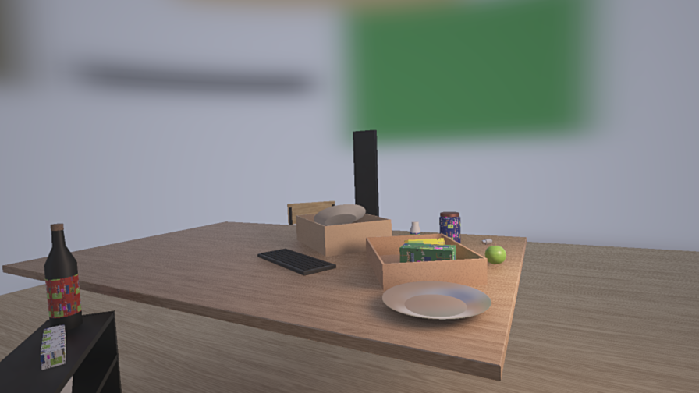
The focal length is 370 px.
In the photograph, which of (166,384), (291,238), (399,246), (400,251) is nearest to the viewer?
(400,251)

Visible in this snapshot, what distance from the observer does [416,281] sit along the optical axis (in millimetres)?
1038

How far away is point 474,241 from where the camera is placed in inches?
64.84

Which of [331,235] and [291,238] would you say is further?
[291,238]

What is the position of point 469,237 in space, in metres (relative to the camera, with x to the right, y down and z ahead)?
(0.559, 0.191, 1.736)

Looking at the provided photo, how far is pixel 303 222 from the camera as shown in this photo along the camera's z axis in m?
1.697

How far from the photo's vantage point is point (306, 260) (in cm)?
135.2

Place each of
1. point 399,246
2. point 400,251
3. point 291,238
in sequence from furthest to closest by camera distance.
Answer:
point 291,238, point 399,246, point 400,251

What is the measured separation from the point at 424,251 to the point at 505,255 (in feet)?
1.035

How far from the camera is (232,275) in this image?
1.241 metres

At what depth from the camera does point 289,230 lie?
2.102 meters

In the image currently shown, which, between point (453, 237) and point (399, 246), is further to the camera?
point (453, 237)

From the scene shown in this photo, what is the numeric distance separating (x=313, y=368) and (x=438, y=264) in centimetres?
142.6

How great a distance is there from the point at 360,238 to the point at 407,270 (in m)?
0.488

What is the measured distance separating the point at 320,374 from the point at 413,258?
49.98 inches

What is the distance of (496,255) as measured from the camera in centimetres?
124.0

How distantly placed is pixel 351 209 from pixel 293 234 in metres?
0.480

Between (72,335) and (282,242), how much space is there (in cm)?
87.4

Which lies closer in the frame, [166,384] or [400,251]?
[400,251]

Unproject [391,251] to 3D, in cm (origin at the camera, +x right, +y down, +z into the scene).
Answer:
(16.2, 21.3, 144.0)

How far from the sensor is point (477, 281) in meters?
1.061

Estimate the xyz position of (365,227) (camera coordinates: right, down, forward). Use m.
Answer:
(0.065, 0.126, 1.522)

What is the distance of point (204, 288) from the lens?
111.8 centimetres
